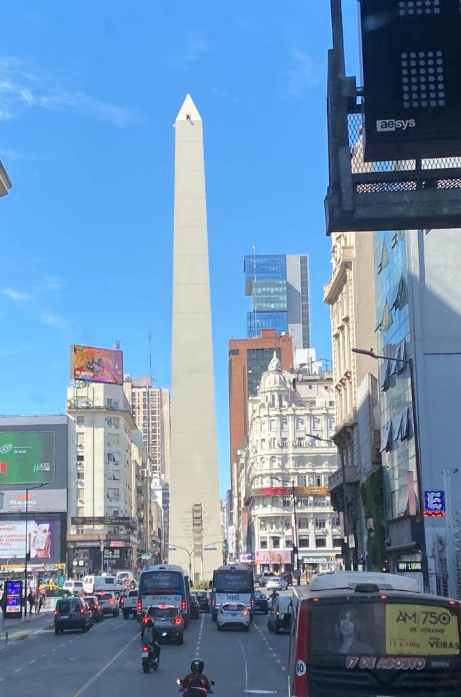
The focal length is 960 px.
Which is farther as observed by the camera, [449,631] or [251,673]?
[251,673]

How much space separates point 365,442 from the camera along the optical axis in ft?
191

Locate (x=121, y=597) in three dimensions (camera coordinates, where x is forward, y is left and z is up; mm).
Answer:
(65000, 7410, -16921)

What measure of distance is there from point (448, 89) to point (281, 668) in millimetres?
17797

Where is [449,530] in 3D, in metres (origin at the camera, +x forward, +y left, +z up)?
(31.77, -7.25, -6.04)

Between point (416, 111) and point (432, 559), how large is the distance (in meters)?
31.4

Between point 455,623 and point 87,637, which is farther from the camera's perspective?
point 87,637

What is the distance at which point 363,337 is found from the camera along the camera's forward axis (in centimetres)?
6169

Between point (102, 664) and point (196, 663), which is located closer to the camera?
point (196, 663)

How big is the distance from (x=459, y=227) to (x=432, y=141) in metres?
1.41

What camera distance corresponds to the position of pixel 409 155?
1038 cm

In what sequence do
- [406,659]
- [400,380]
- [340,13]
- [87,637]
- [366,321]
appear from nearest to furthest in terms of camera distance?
[406,659] < [340,13] < [87,637] < [400,380] < [366,321]

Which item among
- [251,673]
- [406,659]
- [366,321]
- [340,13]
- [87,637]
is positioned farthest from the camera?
[366,321]

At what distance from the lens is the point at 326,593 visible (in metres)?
9.73

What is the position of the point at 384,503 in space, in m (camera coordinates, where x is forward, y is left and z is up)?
(51.72, -8.32, -8.36)

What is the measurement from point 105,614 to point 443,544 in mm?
27072

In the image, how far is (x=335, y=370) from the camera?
72.2 meters

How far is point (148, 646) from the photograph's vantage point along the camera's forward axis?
23.4 meters

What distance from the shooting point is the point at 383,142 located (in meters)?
10.3

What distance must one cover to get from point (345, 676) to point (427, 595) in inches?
45.4

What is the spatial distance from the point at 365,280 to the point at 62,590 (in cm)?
3381

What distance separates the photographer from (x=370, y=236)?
204 ft

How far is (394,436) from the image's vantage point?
158ft
